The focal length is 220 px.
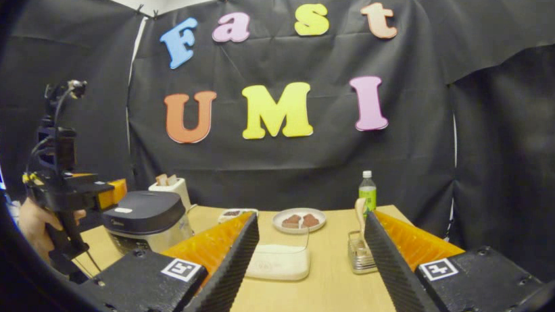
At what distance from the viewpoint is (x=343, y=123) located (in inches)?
39.49

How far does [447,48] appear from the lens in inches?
28.31

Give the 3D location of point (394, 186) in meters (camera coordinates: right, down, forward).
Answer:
(0.569, 0.189, 0.966)

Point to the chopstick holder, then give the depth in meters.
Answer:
[360, 256], 0.423 meters

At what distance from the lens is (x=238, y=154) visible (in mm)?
1093

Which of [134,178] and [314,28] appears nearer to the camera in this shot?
[314,28]

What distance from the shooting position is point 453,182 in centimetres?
87.2

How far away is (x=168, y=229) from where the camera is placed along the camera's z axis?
452 millimetres

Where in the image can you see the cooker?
(145, 217)

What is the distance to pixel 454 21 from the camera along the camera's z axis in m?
0.58

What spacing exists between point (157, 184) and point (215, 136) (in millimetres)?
423

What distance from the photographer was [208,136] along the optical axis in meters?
1.10

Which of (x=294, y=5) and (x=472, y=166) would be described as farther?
(x=294, y=5)

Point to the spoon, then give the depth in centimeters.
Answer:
(360, 210), 51.6 centimeters

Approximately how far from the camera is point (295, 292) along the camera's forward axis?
400 millimetres

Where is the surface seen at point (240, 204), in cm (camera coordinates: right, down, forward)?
(-19.3, 28.6, 110.5)

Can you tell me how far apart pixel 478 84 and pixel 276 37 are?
105.3cm

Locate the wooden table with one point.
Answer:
(309,308)

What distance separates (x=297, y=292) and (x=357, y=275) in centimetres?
14.8

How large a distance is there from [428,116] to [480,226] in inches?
27.90

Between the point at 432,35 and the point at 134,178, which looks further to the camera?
the point at 134,178
